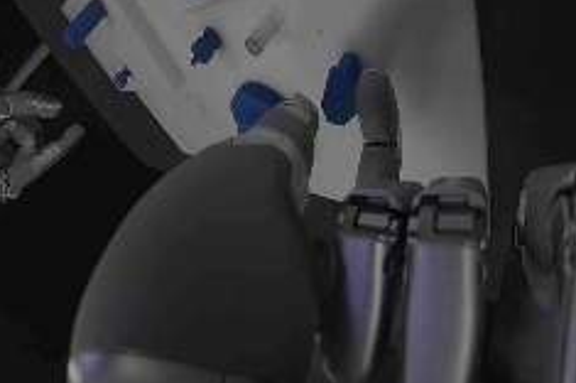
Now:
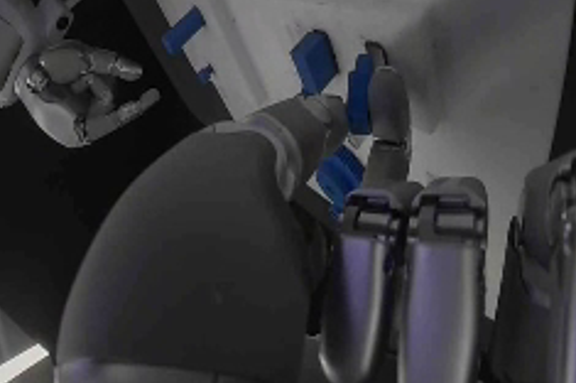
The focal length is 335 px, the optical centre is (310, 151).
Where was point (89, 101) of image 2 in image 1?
[12, 151]
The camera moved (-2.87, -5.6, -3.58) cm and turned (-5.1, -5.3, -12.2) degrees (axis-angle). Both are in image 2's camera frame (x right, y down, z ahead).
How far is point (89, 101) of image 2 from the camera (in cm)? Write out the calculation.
Same point in image 1: (12, 151)
Lens distortion: too large to triangulate
Depth by eye ≈ 36.8 cm
